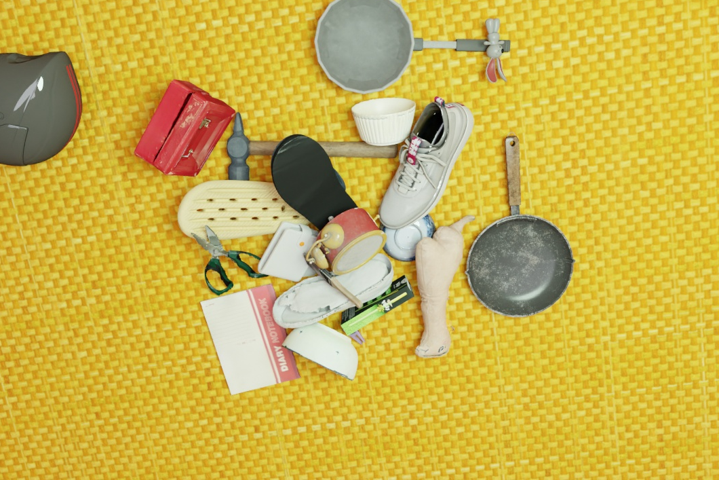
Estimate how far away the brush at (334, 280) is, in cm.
115.4
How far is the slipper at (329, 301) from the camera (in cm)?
119.8
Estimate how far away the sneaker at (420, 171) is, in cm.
111.7
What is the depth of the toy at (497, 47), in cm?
111.3
